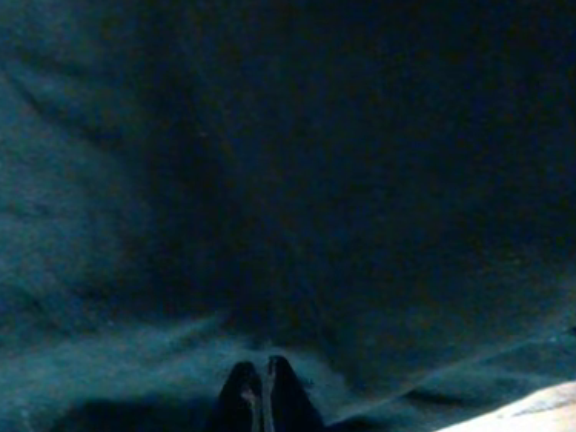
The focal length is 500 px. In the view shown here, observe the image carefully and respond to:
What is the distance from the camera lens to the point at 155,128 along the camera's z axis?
0.097m

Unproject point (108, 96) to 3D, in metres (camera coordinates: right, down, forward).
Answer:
(-0.035, -0.023, 0.095)

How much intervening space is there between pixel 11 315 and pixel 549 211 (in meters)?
0.114

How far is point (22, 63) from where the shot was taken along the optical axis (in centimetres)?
9.2

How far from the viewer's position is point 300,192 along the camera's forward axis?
0.333ft

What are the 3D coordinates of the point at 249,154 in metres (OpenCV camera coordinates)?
(-0.008, -0.012, 0.099)

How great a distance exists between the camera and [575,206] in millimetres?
100

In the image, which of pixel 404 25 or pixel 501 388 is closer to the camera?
pixel 404 25

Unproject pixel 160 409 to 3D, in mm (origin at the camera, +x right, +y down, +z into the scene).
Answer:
(-31, 46, 117)

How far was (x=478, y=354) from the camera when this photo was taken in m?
0.110

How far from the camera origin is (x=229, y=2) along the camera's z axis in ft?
0.296

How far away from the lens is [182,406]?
0.117 meters

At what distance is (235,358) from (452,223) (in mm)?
55

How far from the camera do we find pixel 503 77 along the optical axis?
0.306 ft

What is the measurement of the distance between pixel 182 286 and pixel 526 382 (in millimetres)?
79

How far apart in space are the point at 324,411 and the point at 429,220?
50 mm

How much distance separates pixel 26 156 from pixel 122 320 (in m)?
0.040

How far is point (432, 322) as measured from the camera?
108 millimetres

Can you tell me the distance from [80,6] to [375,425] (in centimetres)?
10.9

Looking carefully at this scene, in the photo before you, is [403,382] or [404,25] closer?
[404,25]
